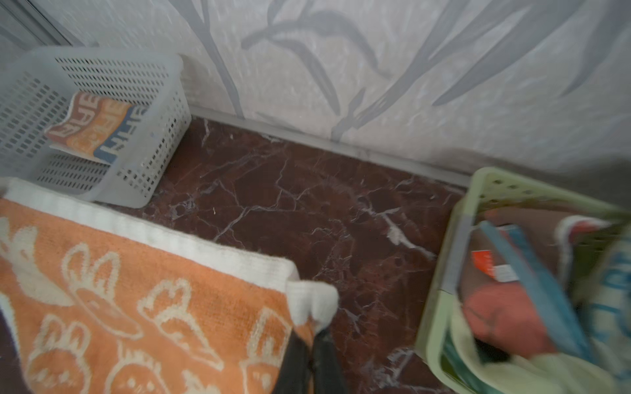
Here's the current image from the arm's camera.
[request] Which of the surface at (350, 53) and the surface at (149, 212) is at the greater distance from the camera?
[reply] The surface at (149, 212)
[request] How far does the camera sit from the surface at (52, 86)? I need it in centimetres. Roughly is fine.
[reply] 45 centimetres
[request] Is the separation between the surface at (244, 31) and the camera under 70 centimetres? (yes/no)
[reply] Yes
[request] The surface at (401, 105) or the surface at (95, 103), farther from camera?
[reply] The surface at (95, 103)
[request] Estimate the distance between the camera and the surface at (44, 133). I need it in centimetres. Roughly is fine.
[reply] 43 centimetres
